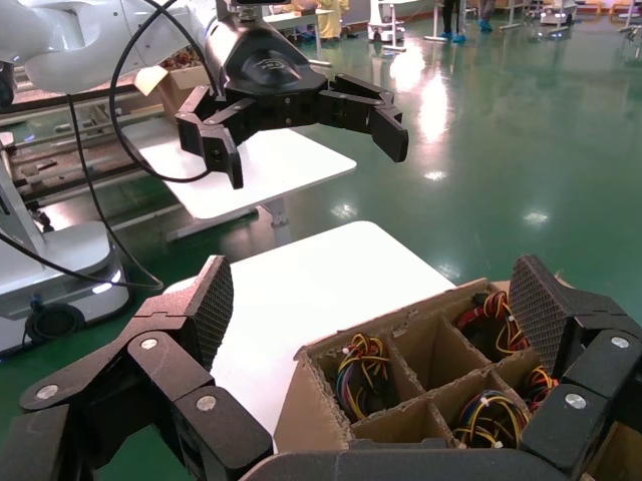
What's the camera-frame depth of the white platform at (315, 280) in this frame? 98.7 cm.
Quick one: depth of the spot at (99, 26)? Approximately 52.1 cm.
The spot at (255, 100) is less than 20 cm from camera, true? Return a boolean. False
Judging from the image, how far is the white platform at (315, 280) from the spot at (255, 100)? Straight line: 68.9 cm.
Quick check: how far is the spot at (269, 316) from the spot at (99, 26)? About 57.5 cm.
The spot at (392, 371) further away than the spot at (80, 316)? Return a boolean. False
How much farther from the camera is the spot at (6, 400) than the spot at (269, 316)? Around 69.1 cm, I think.
